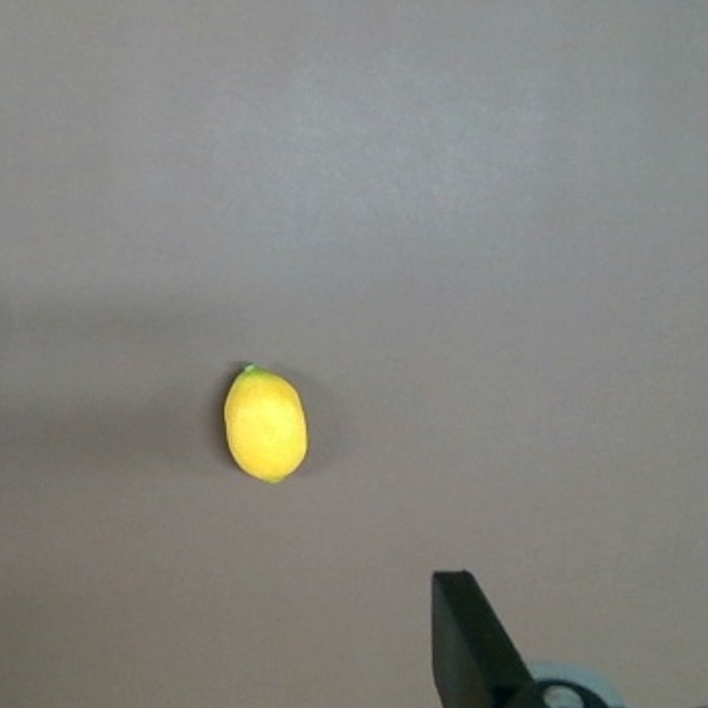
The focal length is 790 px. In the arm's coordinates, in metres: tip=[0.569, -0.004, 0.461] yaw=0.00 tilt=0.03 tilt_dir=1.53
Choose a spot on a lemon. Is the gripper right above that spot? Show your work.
Lemon: pixel (264, 411)
Going straight down, the gripper lands at: (234, 320)
Error right in the image: about 0.021 m
Error up in the image: about -0.058 m
Image right, in the arm's axes = (cos(yaw), sin(yaw)) = (cos(0.00), sin(0.00)) = (1.000, 0.000)
Image up, in the arm's axes = (-sin(yaw), cos(yaw)) = (0.000, 1.000)
Move = error right * image right + error up * image up = 0.021 * (1.000, 0.000) + (-0.058) * (0.000, 1.000) = (0.021, -0.058) m
Goal = tip + move = (0.569, -0.004) + (0.021, -0.058) = (0.590, -0.062) m
Distance to move = sqrt(0.021^2 + (-0.058)^2) = 0.062 m
Lined up (within 0.02 m)? 0.062 >= 0.02, so no
